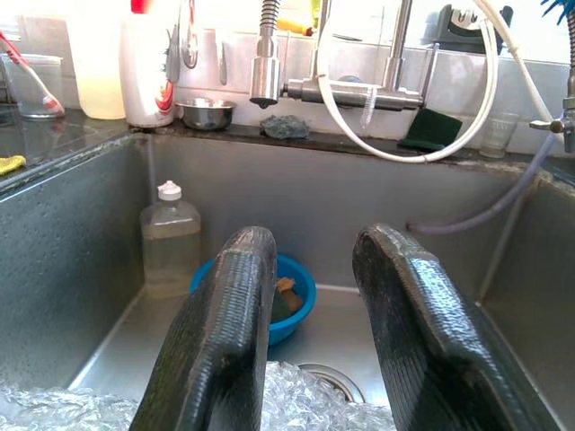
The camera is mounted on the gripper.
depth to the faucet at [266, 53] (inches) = 11.4
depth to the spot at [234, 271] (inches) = 2.7
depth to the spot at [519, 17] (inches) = 19.6
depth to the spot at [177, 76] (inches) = 19.8
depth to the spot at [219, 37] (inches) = 19.4
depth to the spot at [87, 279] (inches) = 15.3
